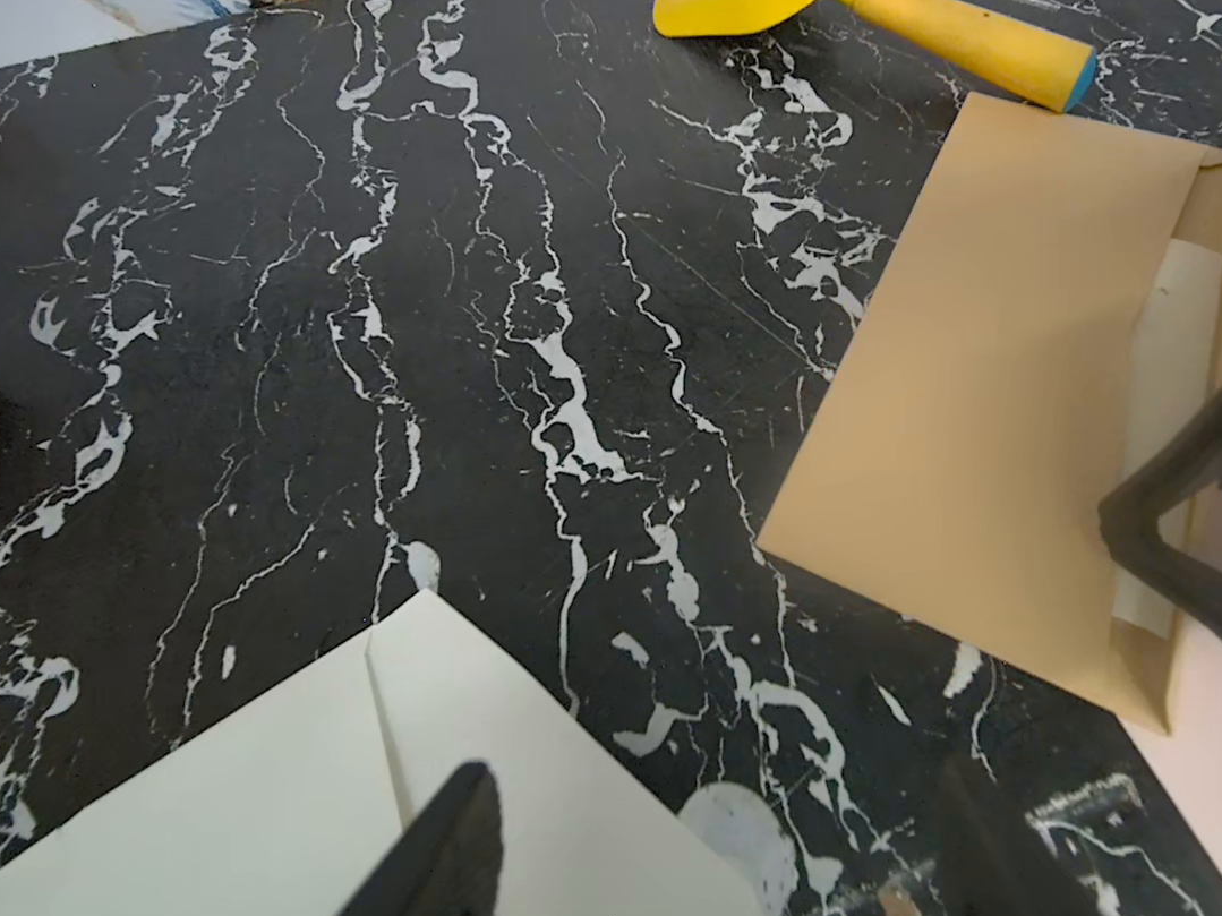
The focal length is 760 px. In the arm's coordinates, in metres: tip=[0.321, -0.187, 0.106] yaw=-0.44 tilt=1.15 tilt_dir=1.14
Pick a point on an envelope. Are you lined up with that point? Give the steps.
Envelope: pixel (959, 461)
Where the gripper would land if lowered straight down: (736, 898)
Offset right in the image: about 0.068 m
Offset up in the image: about 0.100 m
Image right, in the arm's axes = (cos(yaw), sin(yaw)) = (cos(-0.44), sin(-0.44)) = (0.905, -0.426)
Image up, in the arm's axes = (-sin(yaw), cos(yaw)) = (0.426, 0.905)
Move = offset right * image right + offset up * image up = 0.068 * (0.905, -0.426) + 0.100 * (0.426, 0.905) = (0.104, 0.062) m
Goal = tip + move = (0.321, -0.187) + (0.104, 0.062) = (0.425, -0.125) m
Distance to move = sqrt(0.104^2 + 0.062^2) = 0.121 m
Lined up (within 0.02 m)? 0.121 >= 0.02, so no
